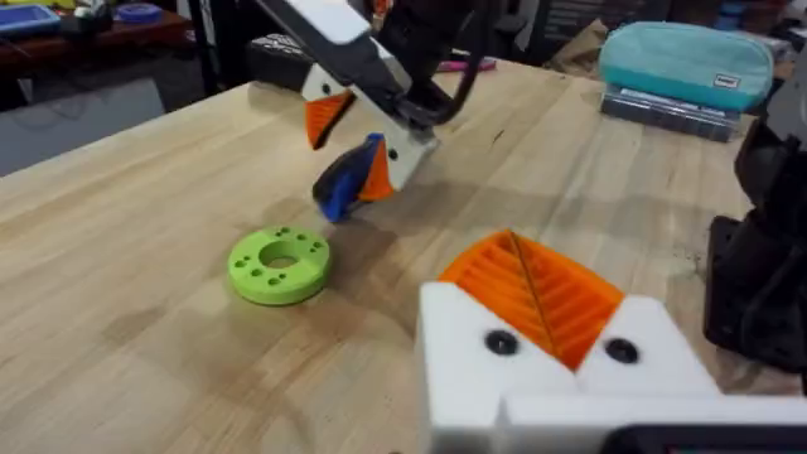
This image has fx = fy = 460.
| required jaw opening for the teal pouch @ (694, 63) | 11.3 cm |
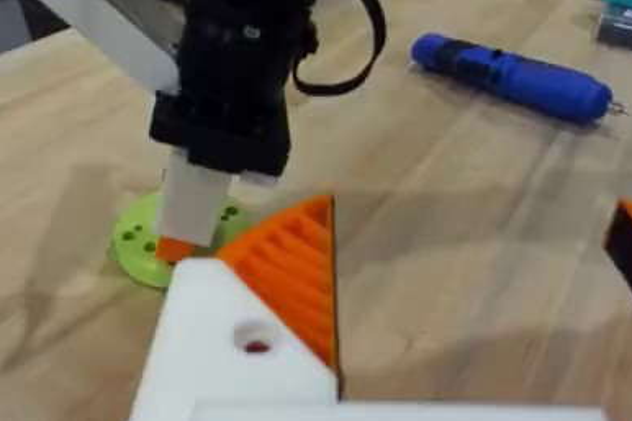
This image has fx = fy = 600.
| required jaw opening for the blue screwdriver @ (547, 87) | 4.3 cm |
